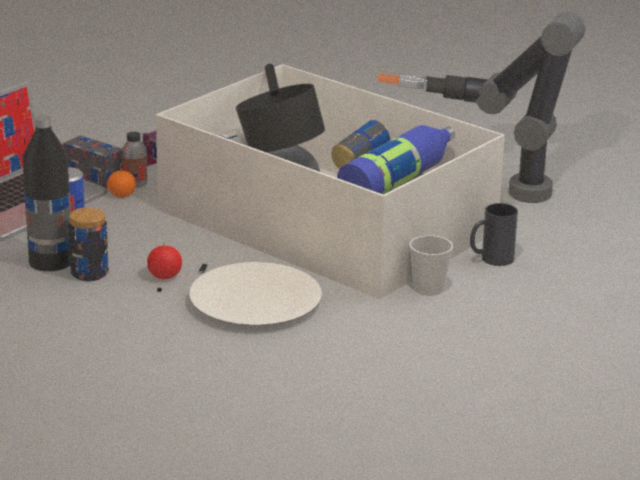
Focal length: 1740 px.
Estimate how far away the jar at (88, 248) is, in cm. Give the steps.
Real size ≈ 14.3 cm
Opposite edges: (86, 207), (90, 280)
Size in the image = √((90 - 86)² + (280 - 207)²) = 73 px
Distance from the camera = focal length × real size / size in the image = 1740 × 14.3 / 73 = 340.8 cm
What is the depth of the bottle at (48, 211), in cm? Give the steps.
Real size ≈ 32.0 cm
Opposite edges: (42, 115), (52, 271)
Size in the image = √((52 - 42)² + (271 - 115)²) = 156 px
Distance from the camera = focal length × real size / size in the image = 1740 × 32.0 / 156 = 356.9 cm
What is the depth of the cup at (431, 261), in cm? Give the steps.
Real size ≈ 11.9 cm
Opposite edges: (431, 235), (431, 295)
Size in the image = 295 - 235 = 60 px
Distance from the camera = focal length × real size / size in the image = 1740 × 11.9 / 60 = 345.1 cm
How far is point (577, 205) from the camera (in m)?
3.760
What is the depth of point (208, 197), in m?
3.583
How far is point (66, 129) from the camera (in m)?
4.087
